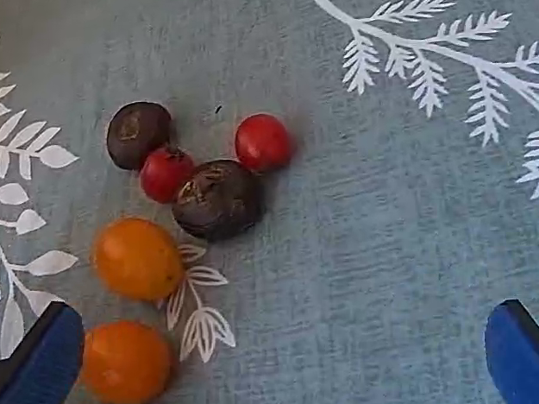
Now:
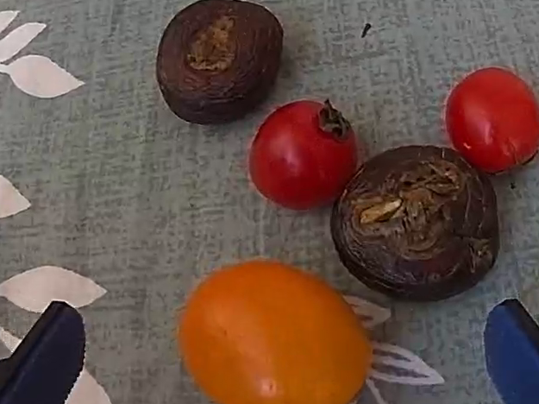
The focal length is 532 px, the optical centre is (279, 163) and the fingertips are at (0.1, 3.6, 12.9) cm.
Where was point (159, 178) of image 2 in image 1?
[109, 198]
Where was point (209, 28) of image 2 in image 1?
[129, 118]
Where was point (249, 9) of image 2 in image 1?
[150, 106]
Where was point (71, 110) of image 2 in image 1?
[70, 171]
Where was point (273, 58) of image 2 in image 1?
[164, 130]
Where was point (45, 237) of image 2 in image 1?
[51, 237]
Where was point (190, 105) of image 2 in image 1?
[121, 159]
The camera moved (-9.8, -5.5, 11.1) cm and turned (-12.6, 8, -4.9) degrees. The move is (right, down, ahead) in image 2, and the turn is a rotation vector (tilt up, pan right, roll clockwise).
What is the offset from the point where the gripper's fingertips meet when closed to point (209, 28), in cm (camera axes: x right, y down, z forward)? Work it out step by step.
Match in image 1: (129, 118)
Lens distortion: small
Corrected for the turn = (129, 118) rotated by (12.6, -8, 4.9) degrees = (45, -28)
Disparity in x = 45 - 209 = -164 px
Pixels from centre = 45 - 279 = -234 px
Depth = (focal length * move right - pixels from centre * move ahead) / disparity = (532 * (-9.8) - (-234) * 11.1) / (-164) = (-5213.6 - (-2597.4)) / (-164) = -2616.2 / (-164) = 16.0 cm
Right of the camera = (x - centre x) * depth / focal length = (209 - 279) * 16.0 / 532 = -2.1 cm
Down from the camera = (y - centre y) * depth / focal length = (28 - 163) * 16.0 / 532 = -4.1 cm
Offset = (right, down, depth) - fingertips = (-2.1, -4.1, 16.0) - (0.1, 3.6, 12.9) = (-2.2, -7.7, 3.1) cm
Would closing now pinch that exact spot? no
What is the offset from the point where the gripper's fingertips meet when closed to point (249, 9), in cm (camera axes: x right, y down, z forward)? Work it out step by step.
Match in image 1: (150, 106)
Lens distortion: small
Corrected for the turn = (150, 106) rotated by (12.6, -8, 4.9) degrees = (70, -39)
Disparity in x = 70 - 249 = -179 px
Pixels from centre = 70 - 279 = -209 px
Depth = (focal length * move right - pixels from centre * move ahead) / disparity = (532 * (-9.8) - (-209) * 11.1) / (-179) = (-5213.6 - (-2319.9)) / (-179) = -2893.7 / (-179) = 16.2 cm
Right of the camera = (x - centre x) * depth / focal length = (249 - 279) * 16.2 / 532 = -0.9 cm
Down from the camera = (y - centre y) * depth / focal length = (9 - 163) * 16.2 / 532 = -4.7 cm
Offset = (right, down, depth) - fingertips = (-0.9, -4.7, 16.2) - (0.1, 3.6, 12.9) = (-1.0, -8.3, 3.3) cm
Would closing now pinch that exact spot? no
